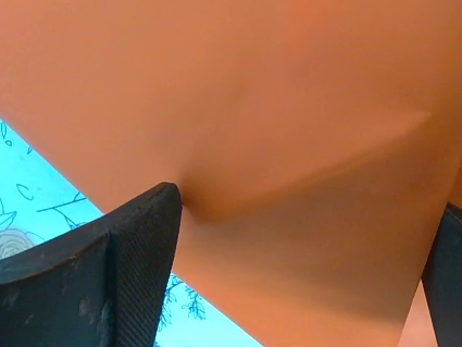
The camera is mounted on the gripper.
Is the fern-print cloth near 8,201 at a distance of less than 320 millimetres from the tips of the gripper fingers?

yes

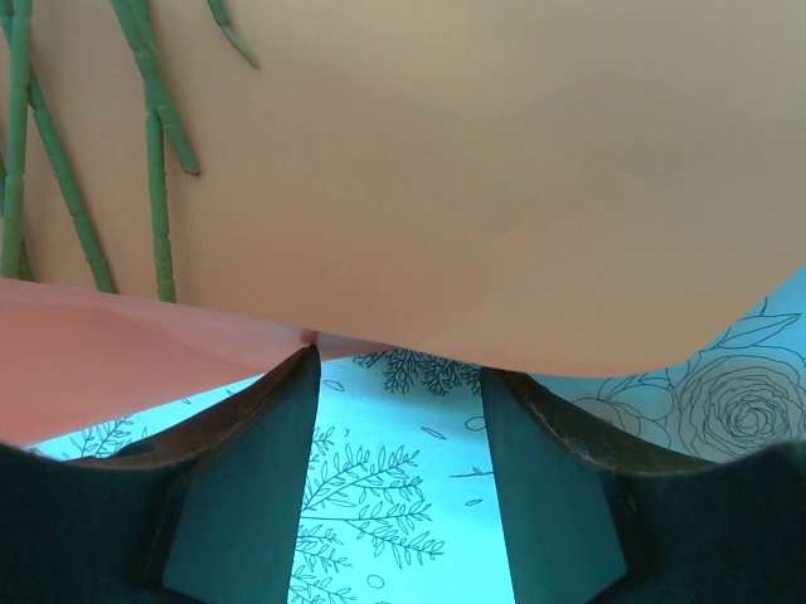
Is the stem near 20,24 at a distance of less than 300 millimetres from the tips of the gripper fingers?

yes

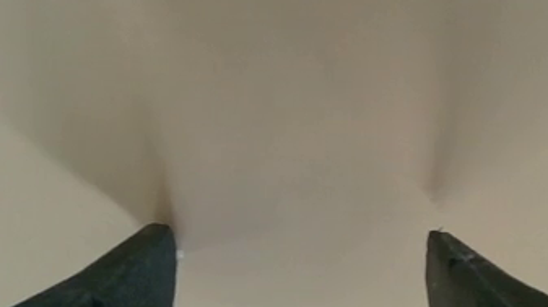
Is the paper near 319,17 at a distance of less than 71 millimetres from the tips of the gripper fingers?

yes

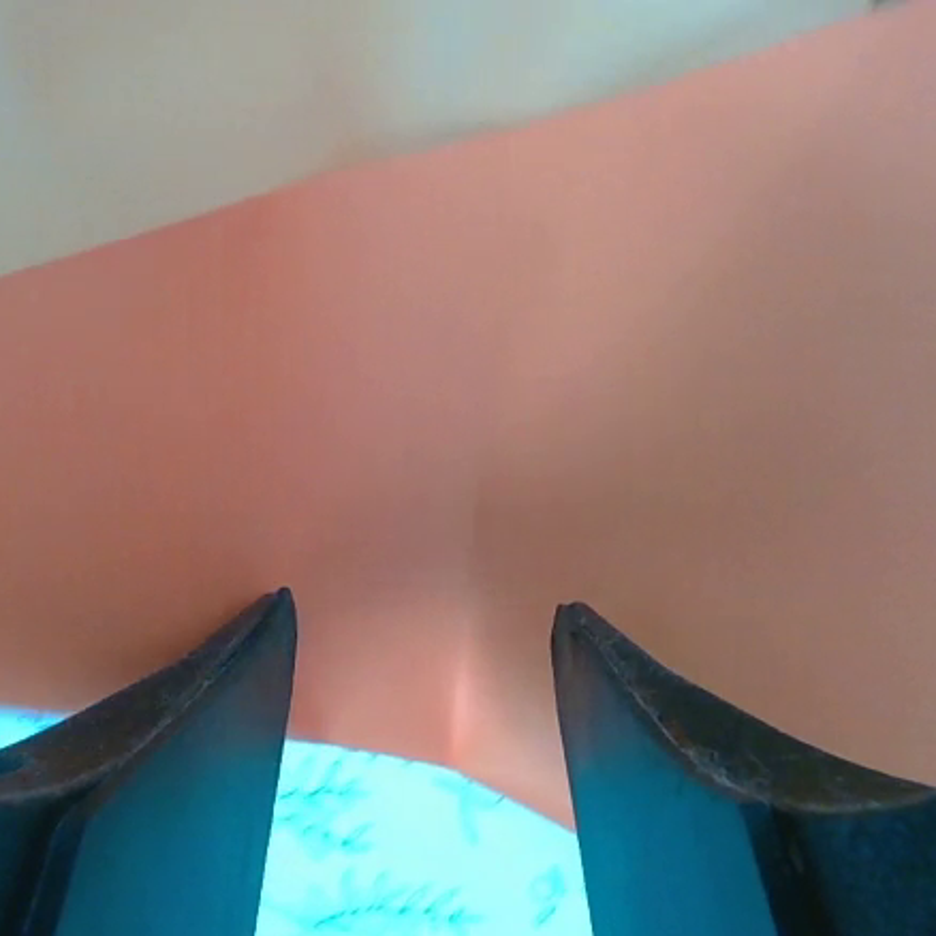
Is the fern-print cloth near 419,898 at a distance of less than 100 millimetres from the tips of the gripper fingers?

yes

